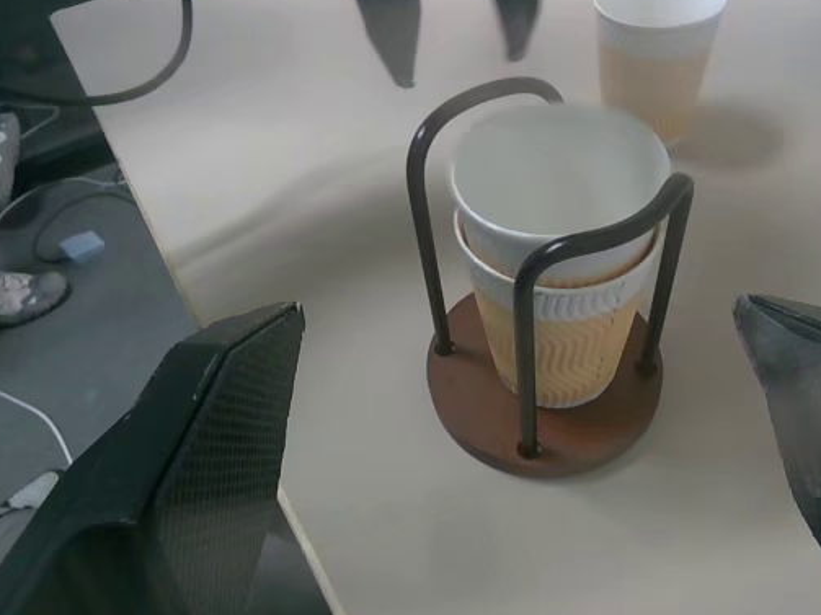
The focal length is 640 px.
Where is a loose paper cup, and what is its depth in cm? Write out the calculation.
Location: (656, 48)
Endpoints: (597, 35), (706, 66)
Size in pixels = √((706 - 597)² + (66 - 35)²) = 113 px
Actual size ≈ 6.7 cm
Distance = focal length × actual size / size in pixels = 640 × 6.7 / 113 = 37.9 cm
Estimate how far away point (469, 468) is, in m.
0.266
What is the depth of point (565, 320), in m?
0.215
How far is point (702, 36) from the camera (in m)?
0.353
